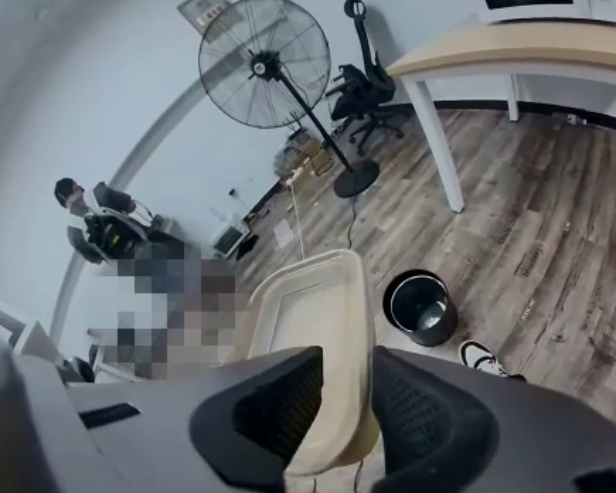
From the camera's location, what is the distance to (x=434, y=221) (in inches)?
42.18

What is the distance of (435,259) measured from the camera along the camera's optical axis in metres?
0.954

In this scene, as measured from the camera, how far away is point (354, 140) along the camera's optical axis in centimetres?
227.0

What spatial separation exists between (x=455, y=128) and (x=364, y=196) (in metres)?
0.936

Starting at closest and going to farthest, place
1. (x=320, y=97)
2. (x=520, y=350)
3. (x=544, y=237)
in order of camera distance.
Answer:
1. (x=520, y=350)
2. (x=544, y=237)
3. (x=320, y=97)

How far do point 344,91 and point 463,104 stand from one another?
1.047 m

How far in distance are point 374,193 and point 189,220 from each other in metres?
2.157

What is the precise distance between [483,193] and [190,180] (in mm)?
2732

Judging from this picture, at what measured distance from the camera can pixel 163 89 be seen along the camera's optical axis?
1788 mm

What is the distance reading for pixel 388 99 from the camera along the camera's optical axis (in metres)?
1.625

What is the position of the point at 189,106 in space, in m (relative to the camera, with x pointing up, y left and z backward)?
(1.463, 1.316, -1.988)

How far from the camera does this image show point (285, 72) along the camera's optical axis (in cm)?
124.0

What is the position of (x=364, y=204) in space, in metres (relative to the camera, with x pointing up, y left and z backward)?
(0.309, -0.413, -1.540)

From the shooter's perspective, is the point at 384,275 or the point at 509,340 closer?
the point at 509,340

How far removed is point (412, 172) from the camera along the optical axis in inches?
54.76

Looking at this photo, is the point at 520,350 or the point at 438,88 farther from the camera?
the point at 438,88

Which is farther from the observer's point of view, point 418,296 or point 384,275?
point 384,275

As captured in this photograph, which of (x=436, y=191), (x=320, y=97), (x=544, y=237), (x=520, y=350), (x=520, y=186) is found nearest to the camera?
(x=520, y=350)

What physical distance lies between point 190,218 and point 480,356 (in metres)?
2.882

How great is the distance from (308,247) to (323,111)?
6.359ft

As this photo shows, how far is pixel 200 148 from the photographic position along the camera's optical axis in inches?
87.77

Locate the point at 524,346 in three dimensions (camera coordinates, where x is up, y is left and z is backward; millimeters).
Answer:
(-380, -773, -519)

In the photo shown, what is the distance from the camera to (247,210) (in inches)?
109.05
